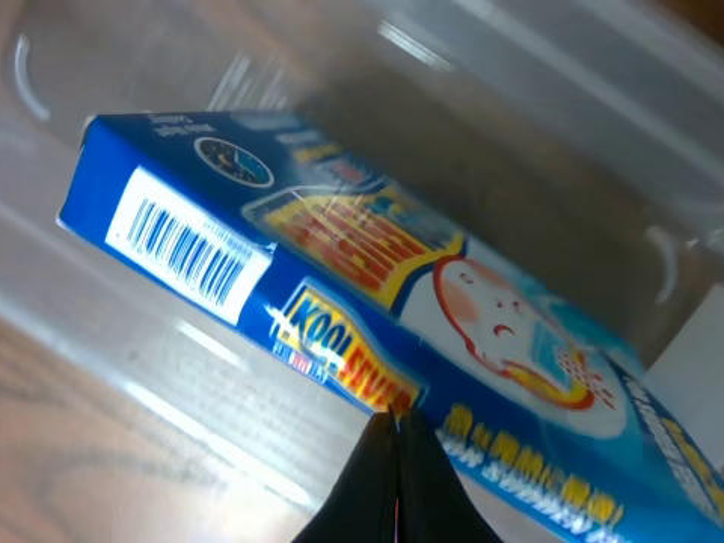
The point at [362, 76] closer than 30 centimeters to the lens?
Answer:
yes
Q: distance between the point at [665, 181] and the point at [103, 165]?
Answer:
Looks like 19.4 centimeters.
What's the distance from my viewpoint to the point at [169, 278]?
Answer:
Maybe 9.6 centimeters.
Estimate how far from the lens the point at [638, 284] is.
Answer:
19.4 centimeters or so.
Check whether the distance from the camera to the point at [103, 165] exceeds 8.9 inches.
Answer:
no
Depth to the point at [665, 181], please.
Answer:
Maybe 18.6 centimeters.
